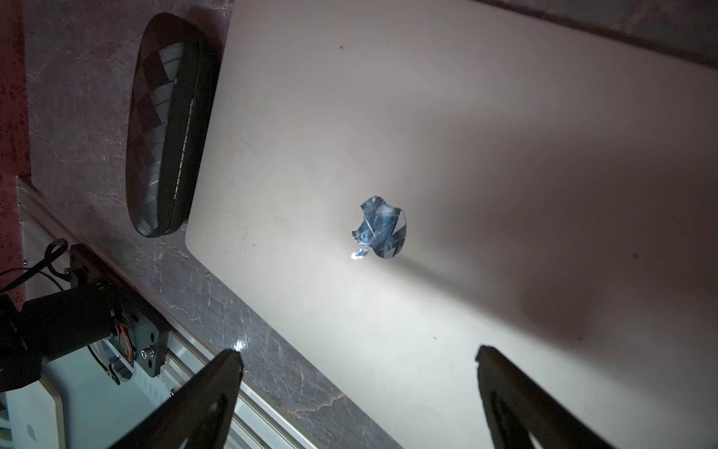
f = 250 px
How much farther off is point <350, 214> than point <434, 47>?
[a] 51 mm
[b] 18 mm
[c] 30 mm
c
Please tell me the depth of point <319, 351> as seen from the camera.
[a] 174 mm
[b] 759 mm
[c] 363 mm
a
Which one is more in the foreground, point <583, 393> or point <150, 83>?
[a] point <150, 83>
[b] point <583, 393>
b
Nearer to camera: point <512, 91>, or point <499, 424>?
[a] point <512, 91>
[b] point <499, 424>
b
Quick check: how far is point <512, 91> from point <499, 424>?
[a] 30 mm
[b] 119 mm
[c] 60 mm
b
